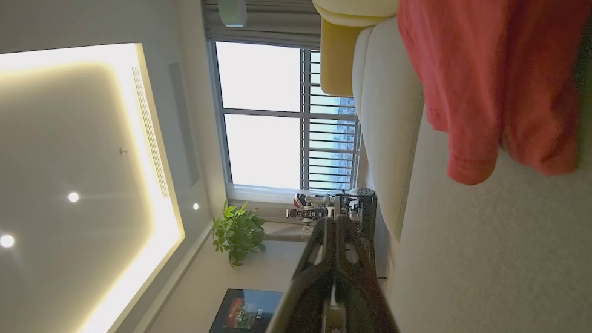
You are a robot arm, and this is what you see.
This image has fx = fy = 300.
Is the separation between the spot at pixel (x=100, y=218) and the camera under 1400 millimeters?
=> no
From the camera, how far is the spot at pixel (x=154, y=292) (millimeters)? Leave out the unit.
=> 3276
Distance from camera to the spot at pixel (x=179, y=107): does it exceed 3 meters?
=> yes
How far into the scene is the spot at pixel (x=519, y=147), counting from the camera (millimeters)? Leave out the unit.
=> 154
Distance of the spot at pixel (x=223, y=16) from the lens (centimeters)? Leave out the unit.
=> 342
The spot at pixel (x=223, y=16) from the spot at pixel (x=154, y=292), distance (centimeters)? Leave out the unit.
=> 305
